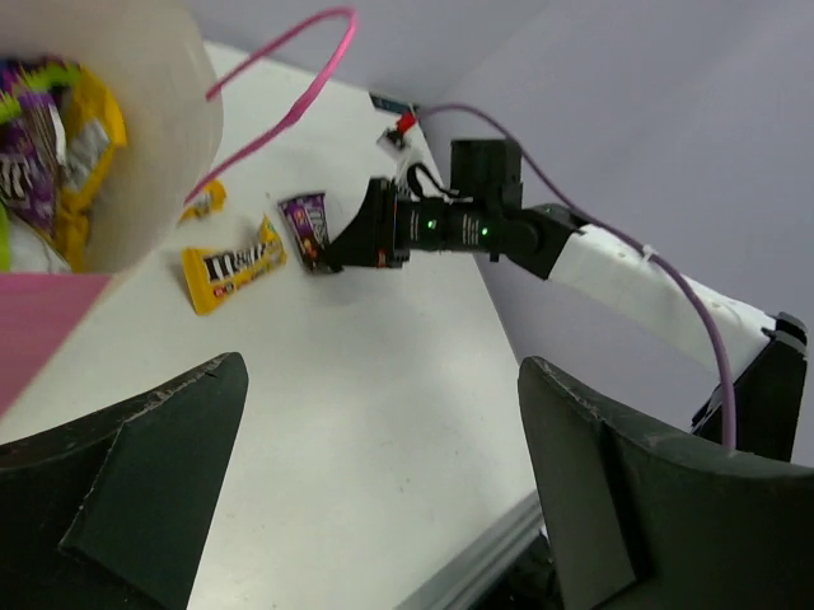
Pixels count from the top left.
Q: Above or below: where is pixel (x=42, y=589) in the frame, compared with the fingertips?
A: below
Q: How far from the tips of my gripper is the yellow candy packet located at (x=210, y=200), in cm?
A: 42.9
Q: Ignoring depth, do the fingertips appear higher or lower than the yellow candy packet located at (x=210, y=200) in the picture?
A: lower
